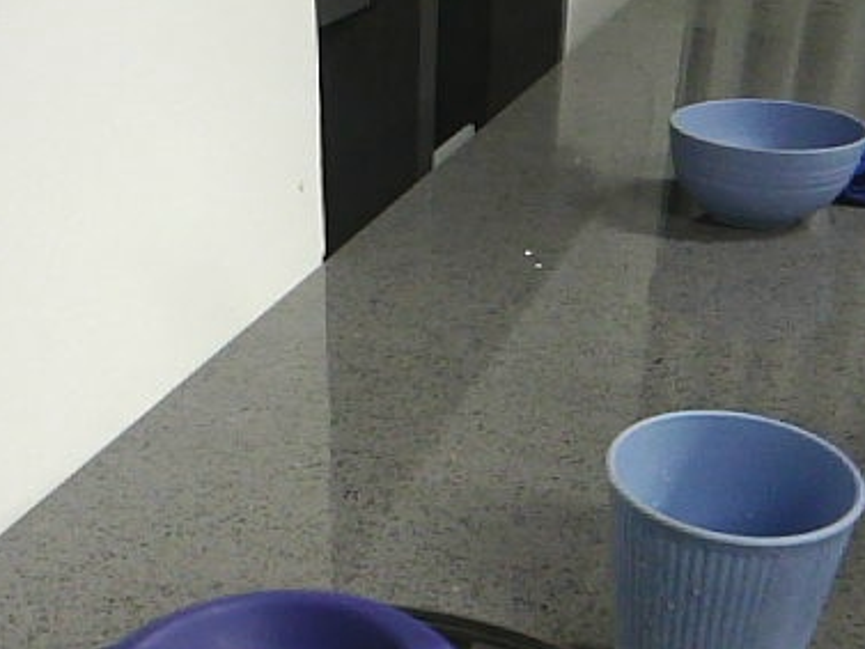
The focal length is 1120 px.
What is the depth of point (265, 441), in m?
0.599
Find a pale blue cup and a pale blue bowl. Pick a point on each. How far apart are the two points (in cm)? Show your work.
Pale blue cup: pixel (735, 507), depth ≈ 41.4 cm
Pale blue bowl: pixel (756, 159), depth ≈ 81.6 cm
Gap across the image ≈ 26.1 cm
Depth gap = 81.6 − 41.4 = 40.2 cm
Total distance = √(gap across the image² + depth gap²) = √(26.1² + 40.2²) = 47.9 cm
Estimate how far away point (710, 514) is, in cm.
42.1
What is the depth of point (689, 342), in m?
0.703
